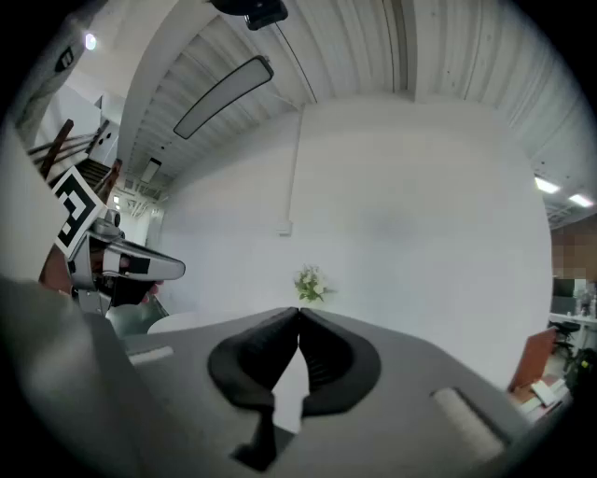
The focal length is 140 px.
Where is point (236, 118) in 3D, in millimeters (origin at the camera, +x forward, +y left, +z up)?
(1243, 740, 1373)

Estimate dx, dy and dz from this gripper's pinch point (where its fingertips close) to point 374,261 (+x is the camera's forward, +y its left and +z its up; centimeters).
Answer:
(52.3, -36.0, -6.2)

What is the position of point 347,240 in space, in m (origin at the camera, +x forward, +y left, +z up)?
(0.705, -0.238, -0.012)

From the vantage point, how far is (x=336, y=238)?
73.2 cm

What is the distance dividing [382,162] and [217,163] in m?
1.801

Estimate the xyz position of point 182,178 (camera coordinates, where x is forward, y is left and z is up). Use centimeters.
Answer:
(208.1, 223.9, 111.7)

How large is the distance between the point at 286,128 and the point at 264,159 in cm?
37.9

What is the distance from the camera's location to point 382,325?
1.786 ft

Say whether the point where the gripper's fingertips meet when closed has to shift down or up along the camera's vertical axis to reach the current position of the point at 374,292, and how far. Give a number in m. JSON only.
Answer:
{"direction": "down", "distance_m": 0.205}

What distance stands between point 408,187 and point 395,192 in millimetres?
84

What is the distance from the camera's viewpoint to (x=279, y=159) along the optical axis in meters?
1.047

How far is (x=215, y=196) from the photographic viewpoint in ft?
4.383

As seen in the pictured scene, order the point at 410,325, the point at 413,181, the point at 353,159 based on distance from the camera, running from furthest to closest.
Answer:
the point at 353,159
the point at 413,181
the point at 410,325

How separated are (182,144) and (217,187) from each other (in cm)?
123.3

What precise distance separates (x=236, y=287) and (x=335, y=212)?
2.783 ft

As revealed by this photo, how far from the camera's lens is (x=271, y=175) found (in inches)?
40.74

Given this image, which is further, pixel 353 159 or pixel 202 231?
pixel 202 231

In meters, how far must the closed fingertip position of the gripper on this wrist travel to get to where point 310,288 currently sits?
0.499

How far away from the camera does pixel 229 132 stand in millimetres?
1436

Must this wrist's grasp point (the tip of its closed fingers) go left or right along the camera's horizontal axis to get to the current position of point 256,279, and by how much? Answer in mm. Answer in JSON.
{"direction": "left", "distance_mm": 290}

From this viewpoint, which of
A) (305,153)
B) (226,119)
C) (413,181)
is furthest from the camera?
(226,119)

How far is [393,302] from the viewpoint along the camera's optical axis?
0.552 metres

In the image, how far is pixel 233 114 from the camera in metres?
1.187

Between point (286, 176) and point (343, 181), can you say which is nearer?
point (343, 181)

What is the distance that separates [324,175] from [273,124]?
0.970m

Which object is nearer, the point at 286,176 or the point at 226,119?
the point at 286,176

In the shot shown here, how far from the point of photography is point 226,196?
48.78 inches
